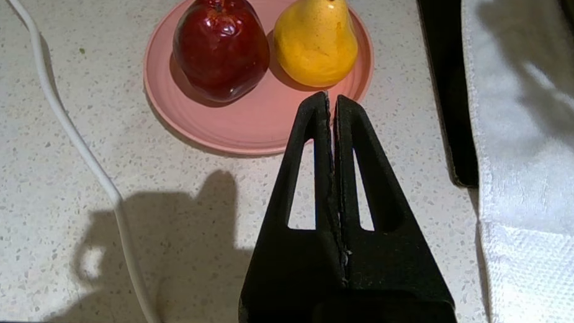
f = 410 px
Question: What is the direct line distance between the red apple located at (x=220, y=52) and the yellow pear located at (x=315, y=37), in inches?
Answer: The distance is about 2.8 inches.

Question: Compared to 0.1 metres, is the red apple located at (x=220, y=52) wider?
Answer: no

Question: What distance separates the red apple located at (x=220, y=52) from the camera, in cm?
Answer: Close to 28.8 centimetres.

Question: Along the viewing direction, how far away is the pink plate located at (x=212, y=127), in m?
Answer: It's 0.331 metres away.

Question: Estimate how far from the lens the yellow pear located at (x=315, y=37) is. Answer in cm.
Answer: The camera is 30.3 centimetres from the yellow pear located at (x=315, y=37).

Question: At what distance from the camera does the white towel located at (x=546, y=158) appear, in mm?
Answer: 315 millimetres from the camera.

